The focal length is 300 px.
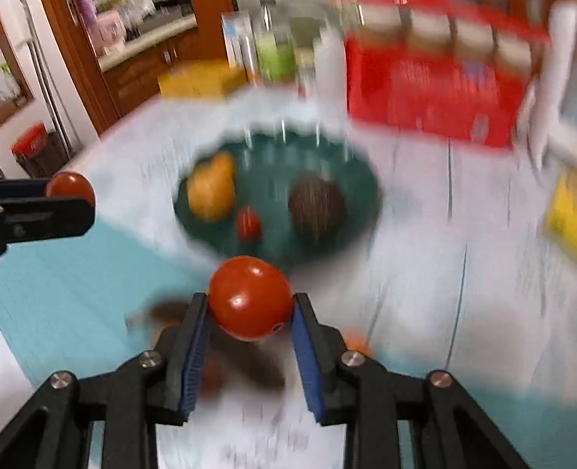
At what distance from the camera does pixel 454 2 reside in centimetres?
26.0

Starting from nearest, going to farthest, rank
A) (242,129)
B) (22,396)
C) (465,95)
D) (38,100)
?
1. (22,396)
2. (465,95)
3. (242,129)
4. (38,100)

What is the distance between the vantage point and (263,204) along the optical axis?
345 millimetres

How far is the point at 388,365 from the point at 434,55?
35.8 centimetres

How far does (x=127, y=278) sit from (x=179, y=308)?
10.2cm

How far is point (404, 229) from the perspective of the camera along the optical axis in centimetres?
31.5

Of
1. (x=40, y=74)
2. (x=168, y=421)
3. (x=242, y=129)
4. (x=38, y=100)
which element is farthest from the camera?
(x=38, y=100)

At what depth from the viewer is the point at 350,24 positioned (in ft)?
1.07

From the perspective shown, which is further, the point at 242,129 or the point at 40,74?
the point at 40,74

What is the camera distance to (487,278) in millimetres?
265

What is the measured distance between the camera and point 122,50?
105.4 cm

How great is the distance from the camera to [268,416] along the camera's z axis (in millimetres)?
206

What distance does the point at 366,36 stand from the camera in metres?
0.32

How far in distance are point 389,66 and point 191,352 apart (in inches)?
15.68

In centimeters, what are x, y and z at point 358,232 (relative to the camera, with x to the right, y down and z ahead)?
(7.5, -0.2, 31.7)

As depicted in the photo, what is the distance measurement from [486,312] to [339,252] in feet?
0.55

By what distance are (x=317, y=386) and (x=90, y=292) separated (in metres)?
0.31

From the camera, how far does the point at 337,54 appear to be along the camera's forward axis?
44.9cm

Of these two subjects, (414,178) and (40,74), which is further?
(40,74)

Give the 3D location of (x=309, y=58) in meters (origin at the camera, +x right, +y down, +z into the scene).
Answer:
(0.050, -0.334, 0.508)

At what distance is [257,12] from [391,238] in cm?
58.2

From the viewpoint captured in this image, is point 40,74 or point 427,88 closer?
point 427,88

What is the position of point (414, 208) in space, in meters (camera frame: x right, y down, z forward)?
(0.149, -0.029, 0.333)
